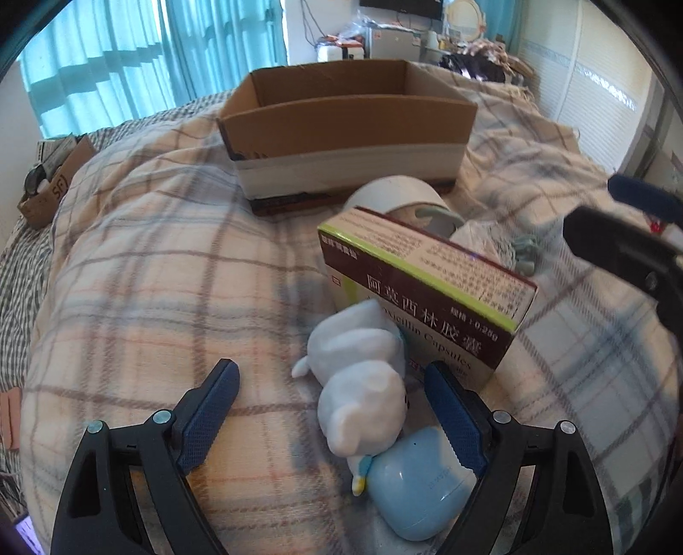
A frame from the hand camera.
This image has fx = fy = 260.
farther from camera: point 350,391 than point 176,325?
No
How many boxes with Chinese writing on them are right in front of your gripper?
There is one box with Chinese writing in front of my gripper.
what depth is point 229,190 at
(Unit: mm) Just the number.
241
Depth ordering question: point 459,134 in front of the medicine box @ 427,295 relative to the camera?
No
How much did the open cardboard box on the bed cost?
I can't tell the cost of the cardboard box from the photo.
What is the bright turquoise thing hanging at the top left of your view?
It's a curtain.
